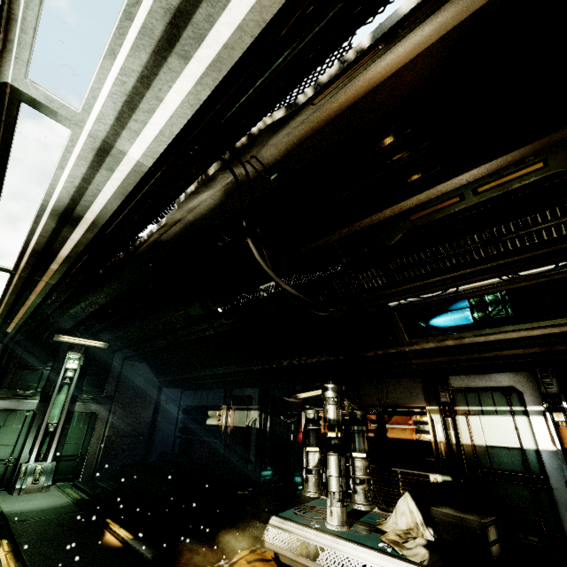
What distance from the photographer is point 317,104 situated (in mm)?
2447

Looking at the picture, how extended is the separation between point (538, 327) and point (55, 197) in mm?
6302

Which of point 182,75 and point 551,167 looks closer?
point 182,75

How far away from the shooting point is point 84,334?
10.4 metres

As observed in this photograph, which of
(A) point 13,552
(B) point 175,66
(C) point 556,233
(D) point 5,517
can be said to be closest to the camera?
(B) point 175,66

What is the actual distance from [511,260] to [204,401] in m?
11.1

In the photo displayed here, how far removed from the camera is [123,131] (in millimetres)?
2066

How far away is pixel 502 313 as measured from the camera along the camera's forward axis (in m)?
4.82

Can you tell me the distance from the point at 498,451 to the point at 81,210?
23.7 feet

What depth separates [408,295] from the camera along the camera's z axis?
4.61 meters

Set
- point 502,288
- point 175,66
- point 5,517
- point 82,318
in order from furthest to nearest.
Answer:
1. point 82,318
2. point 5,517
3. point 502,288
4. point 175,66

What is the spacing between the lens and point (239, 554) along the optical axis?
15.6 feet

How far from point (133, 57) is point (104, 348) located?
11359mm

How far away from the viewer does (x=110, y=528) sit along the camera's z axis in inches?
228

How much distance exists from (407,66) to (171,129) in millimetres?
2055

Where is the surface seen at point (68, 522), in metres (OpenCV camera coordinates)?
(-4.64, 5.15, 6.12)

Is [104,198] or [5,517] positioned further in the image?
[5,517]

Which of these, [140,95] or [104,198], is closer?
[140,95]

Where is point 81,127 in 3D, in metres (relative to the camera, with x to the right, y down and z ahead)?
(-1.45, -1.13, 2.04)

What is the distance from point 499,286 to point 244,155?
407 centimetres

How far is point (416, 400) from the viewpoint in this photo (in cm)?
611

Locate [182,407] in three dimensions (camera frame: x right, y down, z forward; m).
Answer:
(-4.44, 5.46, 12.52)

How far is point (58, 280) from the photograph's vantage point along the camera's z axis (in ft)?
14.8
